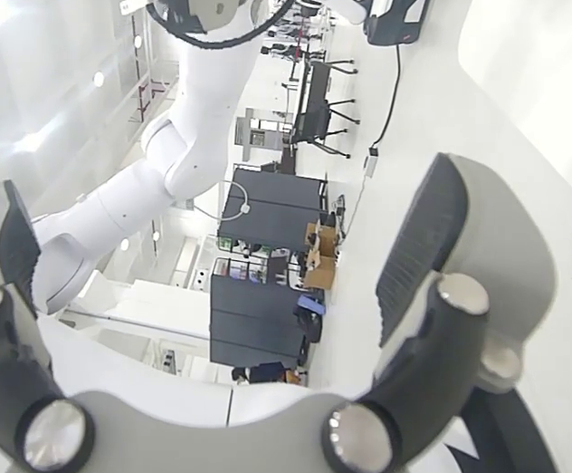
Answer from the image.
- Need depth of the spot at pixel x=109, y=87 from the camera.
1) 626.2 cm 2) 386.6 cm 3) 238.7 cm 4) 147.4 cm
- 1
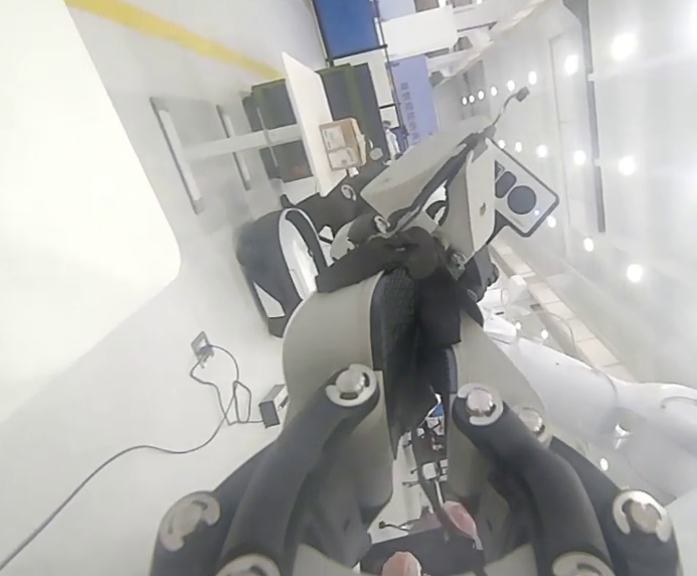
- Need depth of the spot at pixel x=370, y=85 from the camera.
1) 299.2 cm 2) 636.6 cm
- 1
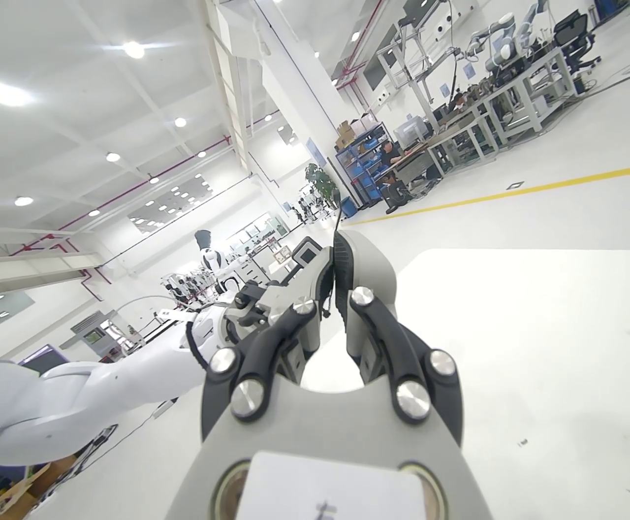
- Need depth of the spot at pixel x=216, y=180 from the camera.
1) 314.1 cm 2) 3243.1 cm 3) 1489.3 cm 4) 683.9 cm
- 4
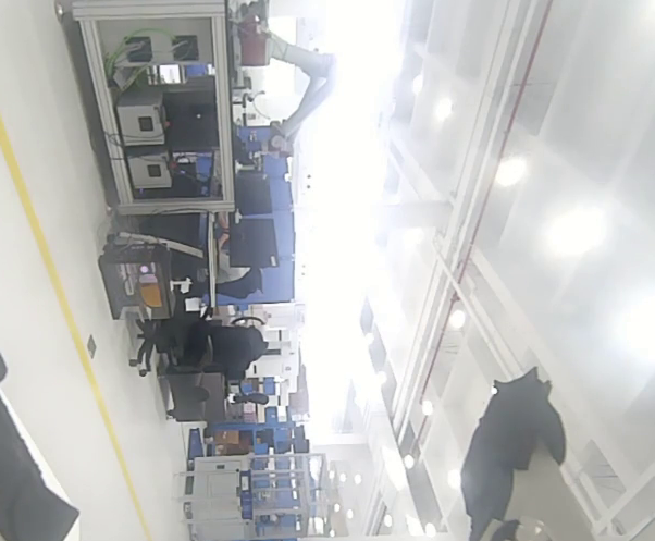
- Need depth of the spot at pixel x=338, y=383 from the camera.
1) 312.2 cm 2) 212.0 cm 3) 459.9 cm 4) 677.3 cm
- 4
